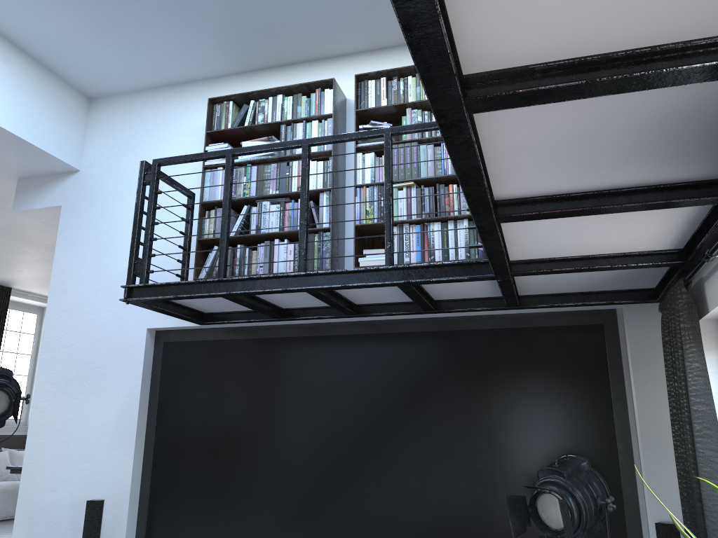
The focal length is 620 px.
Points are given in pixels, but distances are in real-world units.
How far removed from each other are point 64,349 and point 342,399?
2.31m

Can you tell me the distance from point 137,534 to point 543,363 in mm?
3085

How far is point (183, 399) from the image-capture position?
4.62 meters

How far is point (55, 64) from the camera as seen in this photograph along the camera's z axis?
16.6 feet

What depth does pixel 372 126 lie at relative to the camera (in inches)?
169

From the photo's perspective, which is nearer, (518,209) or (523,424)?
(518,209)

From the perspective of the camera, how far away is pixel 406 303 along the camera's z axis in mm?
4153

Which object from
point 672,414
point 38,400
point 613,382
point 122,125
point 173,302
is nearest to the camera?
point 672,414

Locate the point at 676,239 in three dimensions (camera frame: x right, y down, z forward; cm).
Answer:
(142, -2, 277)

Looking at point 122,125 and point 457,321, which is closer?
point 457,321

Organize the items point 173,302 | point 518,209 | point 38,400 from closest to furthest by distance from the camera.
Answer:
point 518,209, point 173,302, point 38,400

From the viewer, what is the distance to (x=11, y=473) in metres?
8.11

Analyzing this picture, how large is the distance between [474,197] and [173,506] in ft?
11.6

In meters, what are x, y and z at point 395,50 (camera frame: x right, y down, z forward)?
(0.28, -1.50, 4.80)

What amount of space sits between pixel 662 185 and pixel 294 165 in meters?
2.77

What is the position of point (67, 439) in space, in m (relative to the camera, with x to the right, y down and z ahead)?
(-2.19, 1.47, 4.67)

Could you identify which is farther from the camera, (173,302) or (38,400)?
(38,400)

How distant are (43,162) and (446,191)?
344 centimetres

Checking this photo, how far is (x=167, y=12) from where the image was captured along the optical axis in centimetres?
442

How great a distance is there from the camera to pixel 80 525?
444cm

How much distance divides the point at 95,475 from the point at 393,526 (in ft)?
7.25

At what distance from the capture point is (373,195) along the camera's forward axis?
419 cm

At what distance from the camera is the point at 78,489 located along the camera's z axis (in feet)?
14.9
